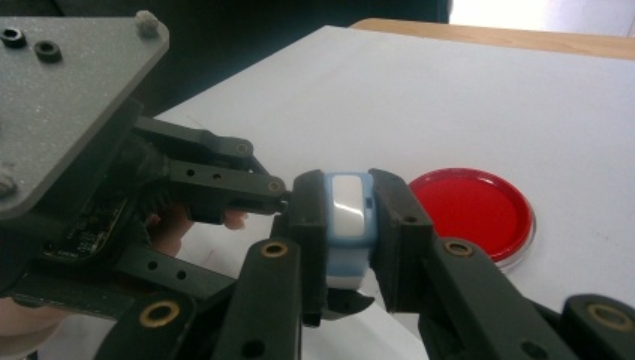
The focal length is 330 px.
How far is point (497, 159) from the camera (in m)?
0.241
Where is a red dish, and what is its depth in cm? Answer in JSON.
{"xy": [469, 209], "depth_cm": 20.0}
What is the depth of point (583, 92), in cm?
27.5
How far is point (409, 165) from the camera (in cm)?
26.0
